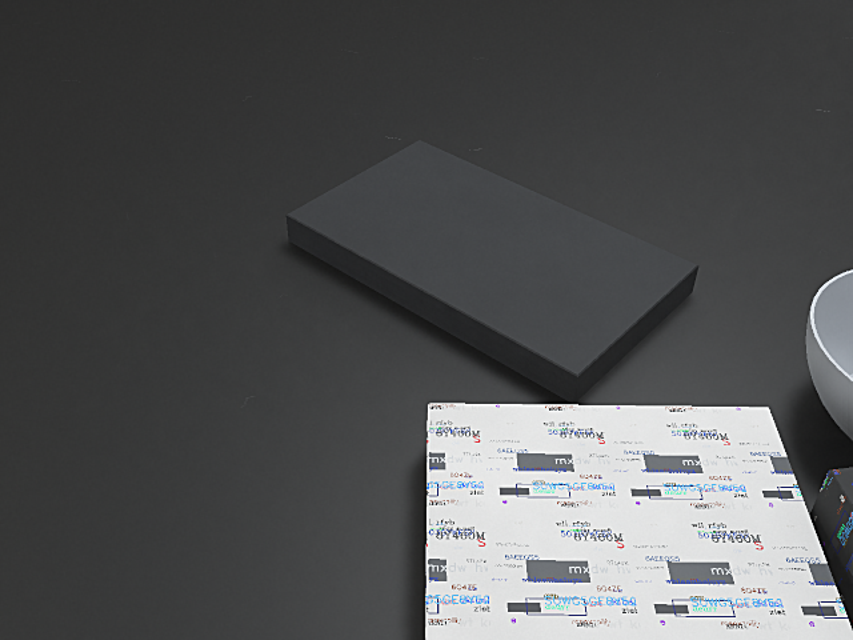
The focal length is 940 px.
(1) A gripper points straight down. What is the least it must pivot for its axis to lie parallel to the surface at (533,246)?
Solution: 90°
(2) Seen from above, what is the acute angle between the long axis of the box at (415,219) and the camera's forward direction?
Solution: 49°
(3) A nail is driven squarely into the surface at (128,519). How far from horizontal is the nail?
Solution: 90°
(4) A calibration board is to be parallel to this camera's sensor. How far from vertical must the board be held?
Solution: 40°
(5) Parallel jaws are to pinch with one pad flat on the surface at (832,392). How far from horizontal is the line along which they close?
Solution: 16°
